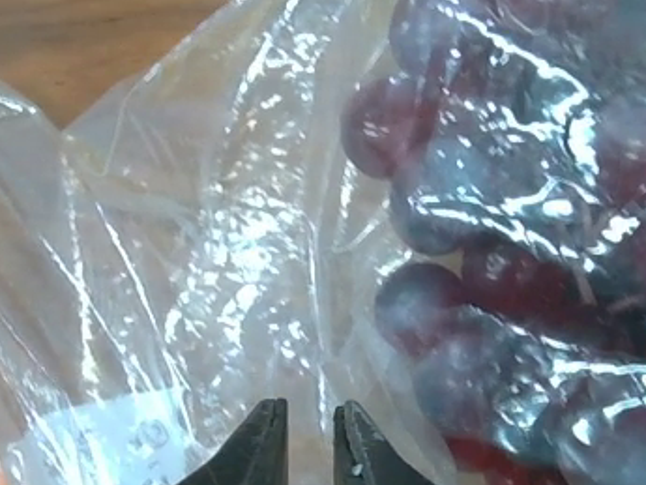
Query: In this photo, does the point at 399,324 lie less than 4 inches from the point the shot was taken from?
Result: Nope.
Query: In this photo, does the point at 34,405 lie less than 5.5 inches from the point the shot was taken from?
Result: Nope.
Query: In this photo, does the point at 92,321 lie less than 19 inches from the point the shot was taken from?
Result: Yep.
